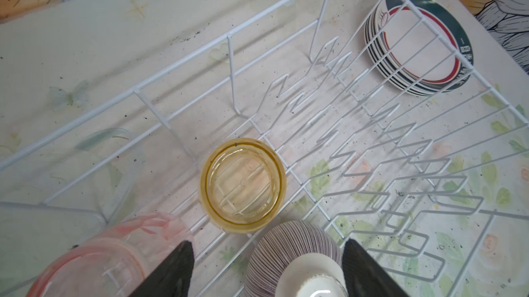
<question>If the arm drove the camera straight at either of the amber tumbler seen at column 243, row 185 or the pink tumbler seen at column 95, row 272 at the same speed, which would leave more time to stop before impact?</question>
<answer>the amber tumbler</answer>
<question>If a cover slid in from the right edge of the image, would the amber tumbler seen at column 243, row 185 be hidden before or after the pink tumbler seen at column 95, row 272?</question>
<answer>before</answer>
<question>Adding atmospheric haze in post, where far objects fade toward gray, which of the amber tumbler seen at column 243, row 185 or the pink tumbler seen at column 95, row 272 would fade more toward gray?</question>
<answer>the amber tumbler</answer>
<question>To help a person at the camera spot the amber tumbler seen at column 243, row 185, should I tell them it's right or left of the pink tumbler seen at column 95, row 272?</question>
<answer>right</answer>
